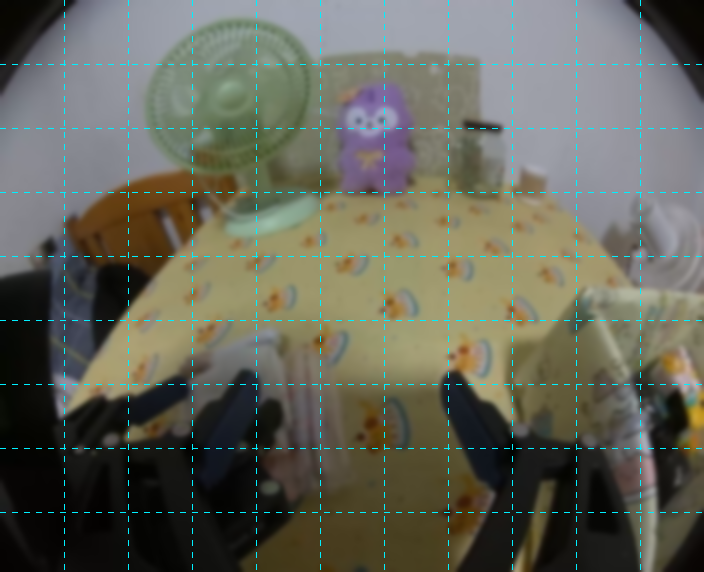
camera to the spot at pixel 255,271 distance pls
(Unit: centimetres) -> Approximately 31.3 centimeters.
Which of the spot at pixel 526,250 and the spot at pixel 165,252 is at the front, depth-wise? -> The spot at pixel 526,250.
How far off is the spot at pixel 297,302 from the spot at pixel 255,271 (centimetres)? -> Approximately 9.0 centimeters.
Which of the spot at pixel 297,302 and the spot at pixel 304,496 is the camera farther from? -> The spot at pixel 297,302.
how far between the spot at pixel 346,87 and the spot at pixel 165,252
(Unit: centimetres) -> Approximately 71.2 centimeters.
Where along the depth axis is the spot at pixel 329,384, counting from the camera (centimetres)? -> Approximately 18.6 centimeters.
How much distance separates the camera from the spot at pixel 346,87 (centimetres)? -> Approximately 41.0 centimeters.
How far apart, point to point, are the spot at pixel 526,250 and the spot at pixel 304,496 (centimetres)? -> Approximately 34.9 centimeters.
